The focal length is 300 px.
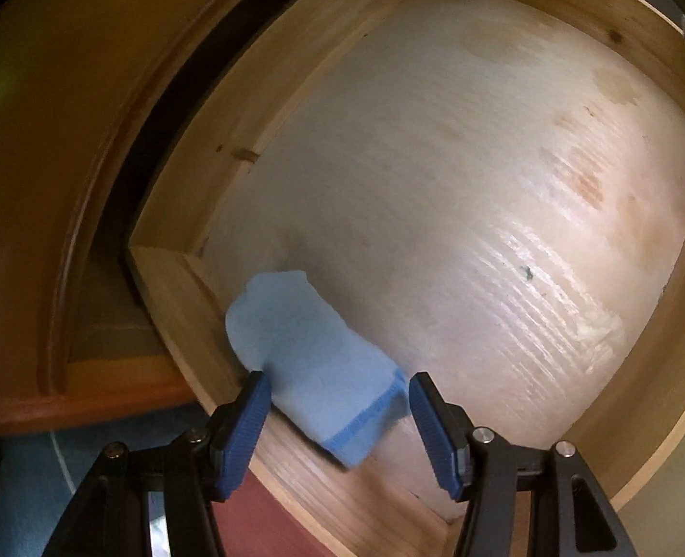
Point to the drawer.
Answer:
[189, 273]

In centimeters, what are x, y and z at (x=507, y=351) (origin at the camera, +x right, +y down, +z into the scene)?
(7.4, 3.1, 11.5)

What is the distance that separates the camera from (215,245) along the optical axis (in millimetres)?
197

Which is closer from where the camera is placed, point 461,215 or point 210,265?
point 461,215

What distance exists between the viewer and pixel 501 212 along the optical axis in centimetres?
12.5

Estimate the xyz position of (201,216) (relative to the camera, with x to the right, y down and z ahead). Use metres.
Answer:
(-0.099, -0.045, 0.190)

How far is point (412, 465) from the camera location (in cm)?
11.4

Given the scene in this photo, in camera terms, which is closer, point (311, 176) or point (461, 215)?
point (461, 215)

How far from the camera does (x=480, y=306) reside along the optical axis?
124 millimetres

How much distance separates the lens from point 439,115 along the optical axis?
5.61 inches

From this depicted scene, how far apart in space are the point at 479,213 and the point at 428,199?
2.7 centimetres

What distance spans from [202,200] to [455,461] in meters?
0.20

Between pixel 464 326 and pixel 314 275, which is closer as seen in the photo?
pixel 464 326

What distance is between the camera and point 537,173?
119 millimetres

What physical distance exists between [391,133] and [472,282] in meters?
0.09

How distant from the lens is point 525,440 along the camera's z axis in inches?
4.05

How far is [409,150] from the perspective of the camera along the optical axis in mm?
148

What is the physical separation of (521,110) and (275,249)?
0.17m

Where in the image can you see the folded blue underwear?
[310, 364]
